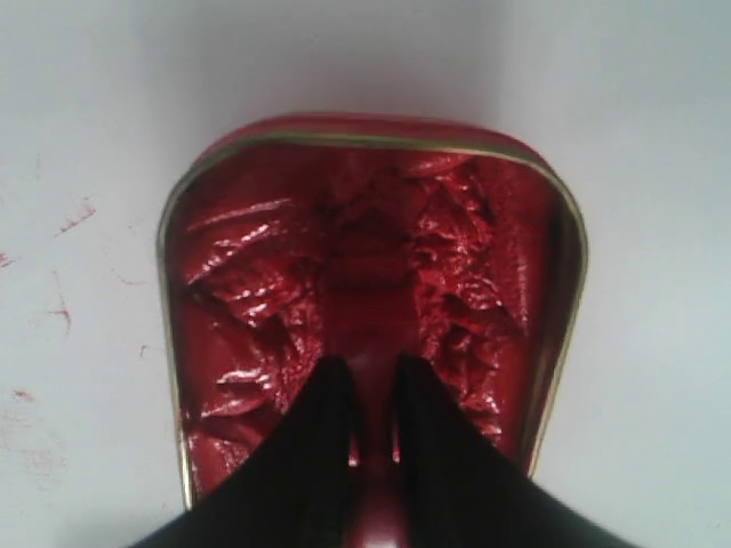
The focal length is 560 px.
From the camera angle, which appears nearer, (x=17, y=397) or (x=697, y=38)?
(x=697, y=38)

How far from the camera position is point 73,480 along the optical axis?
7.35 inches

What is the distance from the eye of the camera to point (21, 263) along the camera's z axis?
0.535ft

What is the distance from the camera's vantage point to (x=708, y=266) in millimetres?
156

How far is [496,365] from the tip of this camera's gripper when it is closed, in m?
0.034

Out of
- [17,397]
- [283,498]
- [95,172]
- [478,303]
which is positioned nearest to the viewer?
[283,498]

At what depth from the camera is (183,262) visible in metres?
0.132

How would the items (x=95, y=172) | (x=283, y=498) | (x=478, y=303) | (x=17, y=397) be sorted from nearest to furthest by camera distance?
1. (x=283, y=498)
2. (x=478, y=303)
3. (x=95, y=172)
4. (x=17, y=397)

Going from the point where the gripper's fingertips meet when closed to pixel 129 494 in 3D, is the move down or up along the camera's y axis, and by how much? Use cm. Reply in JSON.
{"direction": "down", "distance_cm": 5.0}

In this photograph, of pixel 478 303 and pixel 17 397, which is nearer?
pixel 478 303

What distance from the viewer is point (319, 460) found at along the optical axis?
7.8 centimetres

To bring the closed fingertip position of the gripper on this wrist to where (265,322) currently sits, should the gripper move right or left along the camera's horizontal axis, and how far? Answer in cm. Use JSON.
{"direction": "left", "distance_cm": 2.5}

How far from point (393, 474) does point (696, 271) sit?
107 millimetres

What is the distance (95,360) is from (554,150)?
0.479ft

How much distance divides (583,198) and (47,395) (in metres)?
0.170

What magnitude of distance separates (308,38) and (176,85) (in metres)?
0.036

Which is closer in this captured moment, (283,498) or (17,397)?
(283,498)

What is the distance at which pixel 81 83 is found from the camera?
14.7cm

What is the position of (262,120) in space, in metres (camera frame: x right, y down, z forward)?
(-0.025, -0.031, 0.138)

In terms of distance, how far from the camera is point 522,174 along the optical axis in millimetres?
132

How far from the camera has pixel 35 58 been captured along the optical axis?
5.72 inches

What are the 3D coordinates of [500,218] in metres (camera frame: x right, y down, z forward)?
(0.032, -0.007, 0.131)

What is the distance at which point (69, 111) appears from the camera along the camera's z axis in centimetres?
14.9

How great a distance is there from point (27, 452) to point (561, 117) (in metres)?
0.192

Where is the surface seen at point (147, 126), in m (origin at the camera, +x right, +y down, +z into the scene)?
(-0.057, -0.032, 0.149)

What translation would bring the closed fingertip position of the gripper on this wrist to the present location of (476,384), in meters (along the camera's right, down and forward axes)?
(0.025, 0.001, 0.015)

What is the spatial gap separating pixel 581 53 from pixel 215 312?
0.357ft
